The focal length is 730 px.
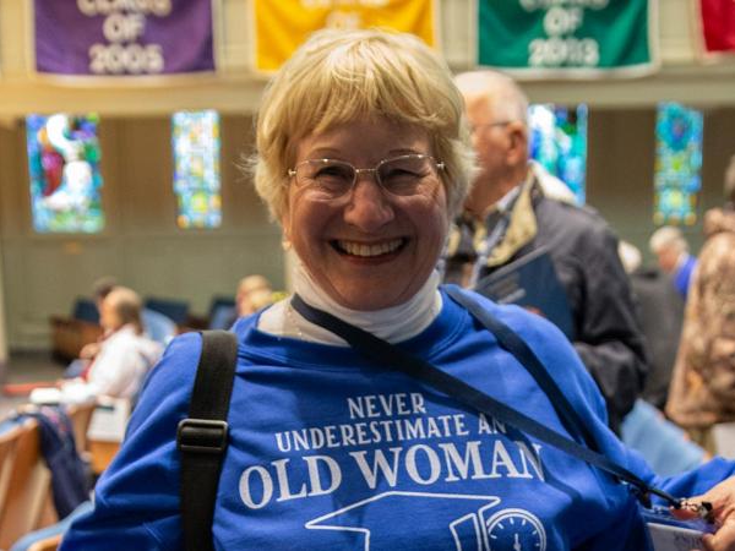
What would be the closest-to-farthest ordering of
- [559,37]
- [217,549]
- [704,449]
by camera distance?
1. [217,549]
2. [704,449]
3. [559,37]

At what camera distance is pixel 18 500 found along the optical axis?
3.32 metres

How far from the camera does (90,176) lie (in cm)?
1181

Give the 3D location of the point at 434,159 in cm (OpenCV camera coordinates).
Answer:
(10, -17, 107)

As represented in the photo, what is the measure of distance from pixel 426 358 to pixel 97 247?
11586mm

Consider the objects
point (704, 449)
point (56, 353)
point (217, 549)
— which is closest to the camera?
point (217, 549)

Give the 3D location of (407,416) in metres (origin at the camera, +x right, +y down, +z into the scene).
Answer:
(0.06, 0.21, 1.06)

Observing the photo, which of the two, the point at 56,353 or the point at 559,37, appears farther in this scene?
the point at 56,353

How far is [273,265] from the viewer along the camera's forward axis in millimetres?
11872

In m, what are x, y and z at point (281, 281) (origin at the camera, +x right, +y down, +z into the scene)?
(-1.43, 0.09, 12.18)

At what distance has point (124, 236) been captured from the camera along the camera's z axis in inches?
466

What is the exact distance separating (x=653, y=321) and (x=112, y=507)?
14.7 ft

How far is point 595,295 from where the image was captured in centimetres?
193

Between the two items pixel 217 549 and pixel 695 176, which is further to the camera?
pixel 695 176

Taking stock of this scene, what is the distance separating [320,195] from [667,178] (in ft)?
38.7

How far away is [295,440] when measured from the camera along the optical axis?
102cm

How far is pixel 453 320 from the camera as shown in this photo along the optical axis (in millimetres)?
1167

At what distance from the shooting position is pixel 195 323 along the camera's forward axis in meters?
10.7

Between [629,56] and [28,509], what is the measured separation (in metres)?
6.10

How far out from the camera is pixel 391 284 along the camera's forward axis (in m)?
1.08

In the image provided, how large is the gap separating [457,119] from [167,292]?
11.4 metres

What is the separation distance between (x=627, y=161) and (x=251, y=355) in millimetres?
11532

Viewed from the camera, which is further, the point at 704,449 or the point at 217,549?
the point at 704,449
